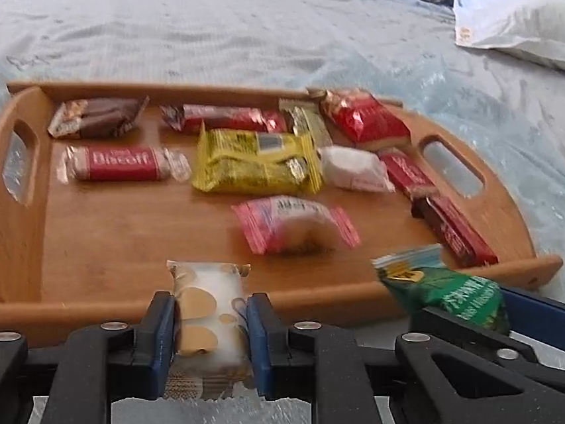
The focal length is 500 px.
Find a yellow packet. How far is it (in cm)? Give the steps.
Pixel: (252, 161)
Endpoints: (196, 160), (319, 166)
Span in pixels = √((319 − 196)² + (166 − 160)²) = 123 px
True span ≈ 8.5 cm
Distance from the camera = focal length × true span ÷ span in pixels = 500 × 8.5 ÷ 123 = 34.6 cm
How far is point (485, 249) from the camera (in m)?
0.289
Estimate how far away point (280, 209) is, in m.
0.280
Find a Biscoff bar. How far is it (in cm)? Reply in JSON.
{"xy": [122, 163], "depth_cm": 32.4}
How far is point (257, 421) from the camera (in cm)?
19.4
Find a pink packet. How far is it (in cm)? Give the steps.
Pixel: (291, 225)
Endpoints: (295, 198), (298, 252)
Span in pixels = √((298 − 295)² + (252 − 198)²) = 54 px
True span ≈ 3.2 cm
Distance from the camera = focal length × true span ÷ span in pixels = 500 × 3.2 ÷ 54 = 29.6 cm
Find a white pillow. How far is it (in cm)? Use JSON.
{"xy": [541, 20], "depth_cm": 89.5}
